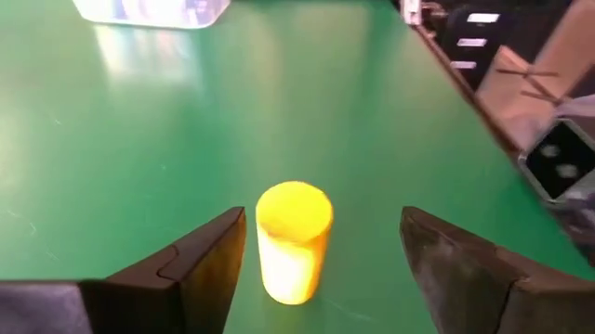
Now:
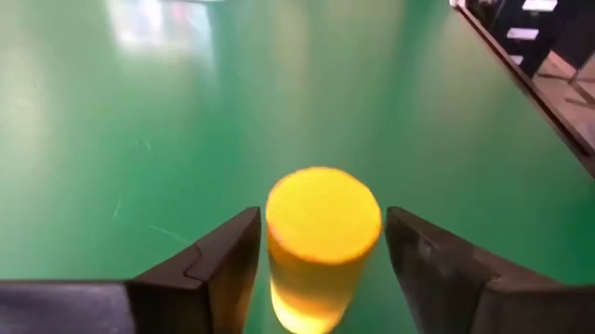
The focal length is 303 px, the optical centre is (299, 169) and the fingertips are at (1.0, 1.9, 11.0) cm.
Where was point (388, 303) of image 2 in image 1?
[352, 268]
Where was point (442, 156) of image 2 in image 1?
[402, 158]
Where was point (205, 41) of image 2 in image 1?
[193, 66]
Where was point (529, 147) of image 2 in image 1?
[469, 146]
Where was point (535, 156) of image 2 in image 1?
[474, 153]
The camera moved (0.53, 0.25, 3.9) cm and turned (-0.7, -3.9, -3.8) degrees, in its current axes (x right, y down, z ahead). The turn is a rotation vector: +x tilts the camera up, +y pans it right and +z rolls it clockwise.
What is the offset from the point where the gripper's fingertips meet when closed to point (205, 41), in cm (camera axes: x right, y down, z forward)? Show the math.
Match in image 1: (193, 66)
Lens distortion: small
Without the rotation = (193, 66) rotated by (0.7, 3.9, 3.8) degrees = (222, 58)
Parallax in x = 222 - 205 = 17 px
Pixels from centre = 222 - 299 = -77 px
Depth = (focal length * move right - pixels from centre * move ahead) / parallax = (303 * 0.53 - (-77) * 3.9) / 17 = (160.59 - (-300.3)) / 17 = 460.89 / 17 = 27.1 cm
Right of the camera ≈ -8.5 cm
Down from the camera ≈ -11.6 cm
Offset = (right, down, depth) - fingertips = (-8.5, -11.6, 27.1) - (1.0, 1.9, 11.0) = (-9.5, -13.5, 16.1) cm
Is that point where the fingertips would close? no
